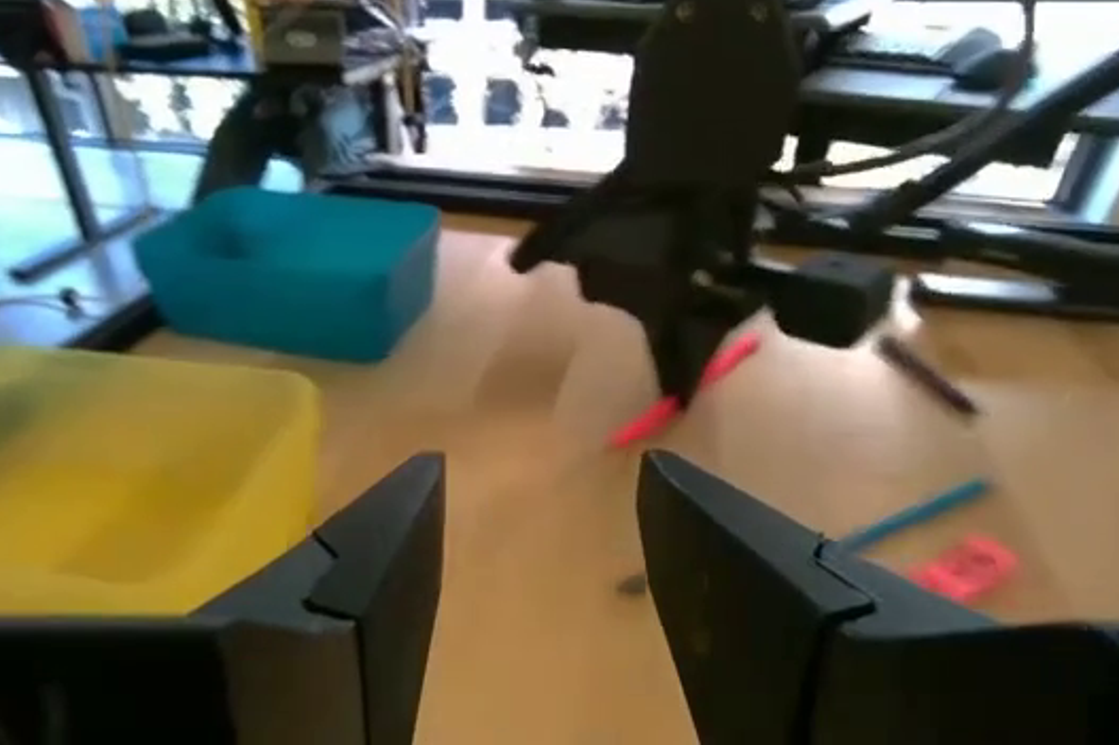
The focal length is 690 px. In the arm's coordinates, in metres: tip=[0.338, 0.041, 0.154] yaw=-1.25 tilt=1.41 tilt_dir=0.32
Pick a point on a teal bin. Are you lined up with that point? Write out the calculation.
Teal bin: pixel (285, 270)
Spot straight below the gripper: below the image
Offset right in the image ≈ -0.136 m
Offset up in the image ≈ 0.329 m
Image right, in the arm's axes = (cos(yaw), sin(yaw)) = (cos(-1.25), sin(-1.25)) = (0.315, -0.949)
Image up, in the arm's axes = (-sin(yaw), cos(yaw)) = (0.949, 0.315)
Move = offset right × image right + offset up × image up = -0.136 × (0.315, -0.949) + 0.329 × (0.949, 0.315) = (0.269, 0.233) m
Target = tip + move = (0.338, 0.041) + (0.269, 0.233) = (0.607, 0.274) m
Length of the move = √(0.269² + 0.233²) = 0.356 m
Lined up (within 0.02 m)? 0.356 ≥ 0.02, so no
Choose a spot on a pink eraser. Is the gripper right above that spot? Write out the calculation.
Pink eraser: pixel (973, 567)
Spot straight below the gripper: below the image
Offset right in the image ≈ 0.208 m
Offset up in the image ≈ 0.134 m
Image right, in the arm's axes = (cos(yaw), sin(yaw)) = (cos(-1.25), sin(-1.25)) = (0.315, -0.949)
Image up, in the arm's axes = (-sin(yaw), cos(yaw)) = (0.949, 0.315)
Move = offset right × image right + offset up × image up = 0.208 × (0.315, -0.949) + 0.134 × (0.949, 0.315) = (0.193, -0.155) m
Target = tip + move = (0.338, 0.041) + (0.193, -0.155) = (0.531, -0.114) m
Length of the move = √(0.193² + (-0.155)²) = 0.248 m
Lined up (within 0.02 m)? 0.248 ≥ 0.02, so no
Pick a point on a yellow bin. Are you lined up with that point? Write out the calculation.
Yellow bin: pixel (62, 482)
Spot straight below the gripper: below the image
Offset right in the image ≈ -0.226 m
Offset up in the image ≈ 0.193 m
Image right, in the arm's axes = (cos(yaw), sin(yaw)) = (cos(-1.25), sin(-1.25)) = (0.315, -0.949)
Image up, in the arm's axes = (-sin(yaw), cos(yaw)) = (0.949, 0.315)
Move = offset right × image right + offset up × image up = -0.226 × (0.315, -0.949) + 0.193 × (0.949, 0.315) = (0.112, 0.275) m
Target = tip + move = (0.338, 0.041) + (0.112, 0.275) = (0.450, 0.316) m
Length of the move = √(0.112² + 0.275²) = 0.297 m
Lined up (within 0.02 m)? 0.297 ≥ 0.02, so no
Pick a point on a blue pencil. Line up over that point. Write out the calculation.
Blue pencil: pixel (965, 493)
Spot straight below the gripper: below the image
Offset right in the image ≈ 0.236 m
Offset up in the image ≈ 0.186 m
Image right, in the arm's axes = (cos(yaw), sin(yaw)) = (cos(-1.25), sin(-1.25)) = (0.315, -0.949)
Image up, in the arm's axes = (-sin(yaw), cos(yaw)) = (0.949, 0.315)
Move = offset right × image right + offset up × image up = 0.236 × (0.315, -0.949) + 0.186 × (0.949, 0.315) = (0.251, -0.165) m
Target = tip + move = (0.338, 0.041) + (0.251, -0.165) = (0.589, -0.124) m
Length of the move = √(0.251² + (-0.165)²) = 0.300 m
Lined up to begin with (within 0.02 m)? 0.300 ≥ 0.02, so no
